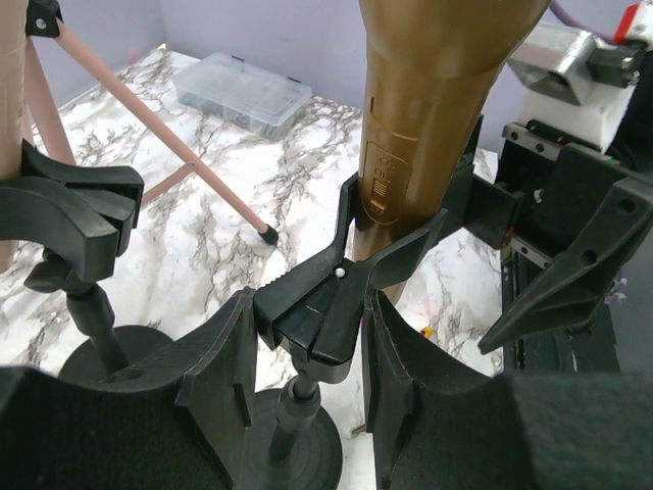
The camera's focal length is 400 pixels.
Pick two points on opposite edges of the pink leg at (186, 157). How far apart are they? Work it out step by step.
Real size ≈ 27.1 cm
Edges: (60, 32), (262, 233)
Size in the image = √((262 - 60)² + (233 - 32)²) = 285 px
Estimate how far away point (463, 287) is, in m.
0.529
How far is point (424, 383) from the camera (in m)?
0.066
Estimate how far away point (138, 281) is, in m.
0.444
